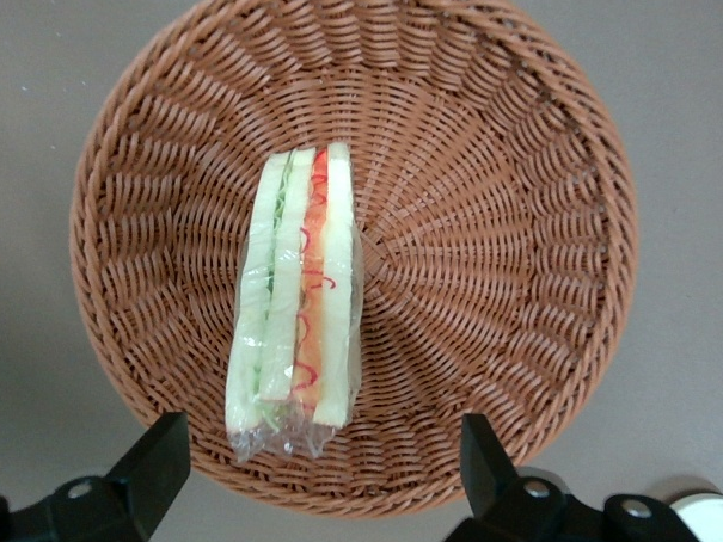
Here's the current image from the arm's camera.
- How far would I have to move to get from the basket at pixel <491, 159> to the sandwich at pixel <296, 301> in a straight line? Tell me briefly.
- Estimated: 14.6 centimetres.
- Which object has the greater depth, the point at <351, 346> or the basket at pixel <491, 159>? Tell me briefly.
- The basket at pixel <491, 159> is more distant.
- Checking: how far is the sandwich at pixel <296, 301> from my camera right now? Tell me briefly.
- About 19.4 centimetres from the camera.
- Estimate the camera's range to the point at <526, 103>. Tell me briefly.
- 23.6 centimetres.
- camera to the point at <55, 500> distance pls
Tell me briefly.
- 10.1 centimetres or so.
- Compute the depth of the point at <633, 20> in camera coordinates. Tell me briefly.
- I'd estimate 26.6 centimetres.
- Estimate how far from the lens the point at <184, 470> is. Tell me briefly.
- It's about 14.6 centimetres away.
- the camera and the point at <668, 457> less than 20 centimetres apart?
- No.
